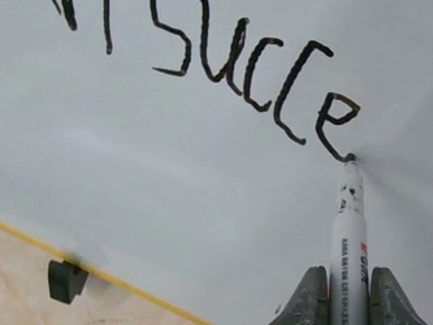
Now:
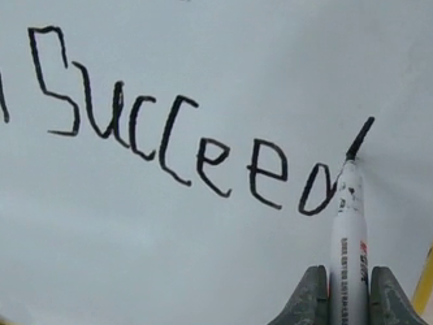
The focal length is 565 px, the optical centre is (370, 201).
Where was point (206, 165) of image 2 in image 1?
[327, 124]
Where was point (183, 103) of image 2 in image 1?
[316, 50]
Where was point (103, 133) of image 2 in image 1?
[214, 76]
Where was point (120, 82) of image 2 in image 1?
[245, 19]
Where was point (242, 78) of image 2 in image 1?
[395, 27]
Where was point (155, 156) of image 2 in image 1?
[270, 108]
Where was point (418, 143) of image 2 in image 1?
out of view
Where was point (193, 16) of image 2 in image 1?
out of view
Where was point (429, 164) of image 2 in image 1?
out of view
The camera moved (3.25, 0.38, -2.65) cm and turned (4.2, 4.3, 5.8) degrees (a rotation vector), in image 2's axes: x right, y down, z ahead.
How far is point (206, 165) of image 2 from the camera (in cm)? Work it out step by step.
In image 1: (327, 124)
Lens distortion: small
With the camera's turn undone = (327, 124) rotated by (-4.2, -4.3, -5.8) degrees = (279, 172)
Shift in x = 279 - 206 = 73 px
Pixels from centre = 279 - 370 = -91 px
Depth = (focal length * move right - pixels from centre * move ahead) / shift = (565 * 3.25 - (-91) * (-2.65)) / 73 = (1836.25 - 241.15) / 73 = 1595.1 / 73 = 21.9 cm
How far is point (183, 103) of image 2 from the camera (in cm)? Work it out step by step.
In image 1: (316, 50)
Lens distortion: small
With the camera's turn undone = (316, 50) rotated by (-4.2, -4.3, -5.8) degrees = (261, 100)
Shift in x = 261 - 183 = 78 px
Pixels from centre = 261 - 370 = -109 px
Depth = (focal length * move right - pixels from centre * move ahead) / shift = (565 * 3.25 - (-109) * (-2.65)) / 78 = (1836.25 - 288.85) / 78 = 1547.4 / 78 = 19.8 cm
